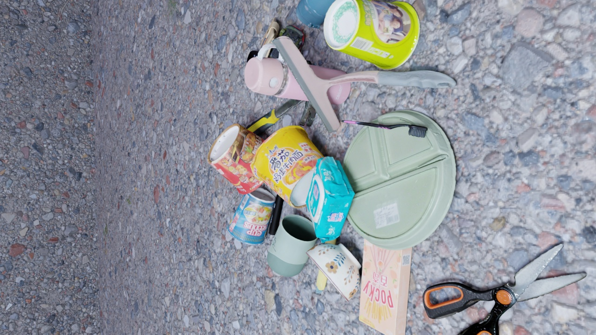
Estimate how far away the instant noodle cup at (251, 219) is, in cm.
99.2
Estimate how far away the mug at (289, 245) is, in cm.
88.9
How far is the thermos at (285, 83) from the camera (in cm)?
75.6
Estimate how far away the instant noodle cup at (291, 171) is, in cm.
83.1
